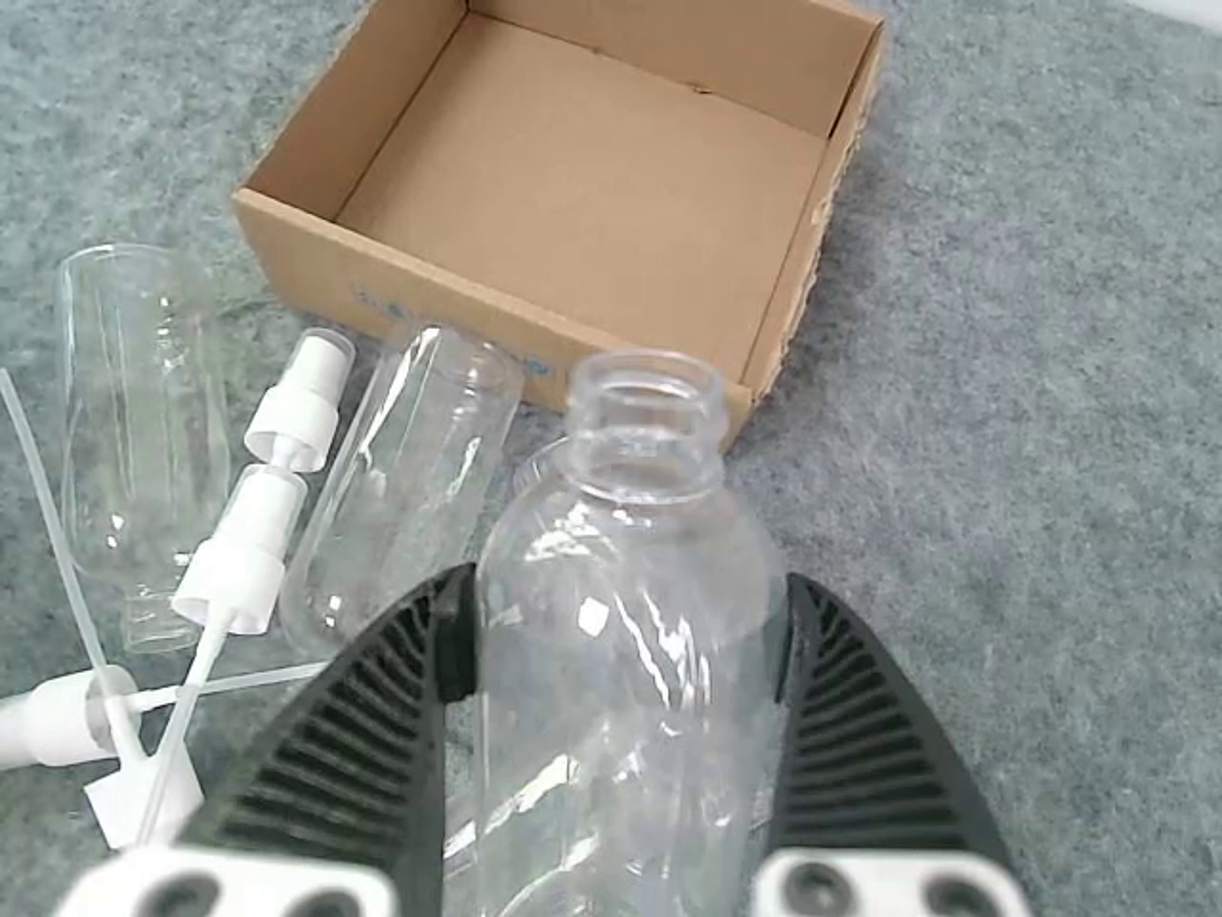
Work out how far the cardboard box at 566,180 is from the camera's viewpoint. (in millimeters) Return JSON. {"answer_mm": 328}
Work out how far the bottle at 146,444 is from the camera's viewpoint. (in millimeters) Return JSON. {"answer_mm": 269}
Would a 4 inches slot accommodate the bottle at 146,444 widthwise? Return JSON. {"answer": true}
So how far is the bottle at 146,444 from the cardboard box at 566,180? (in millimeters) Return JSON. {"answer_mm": 172}
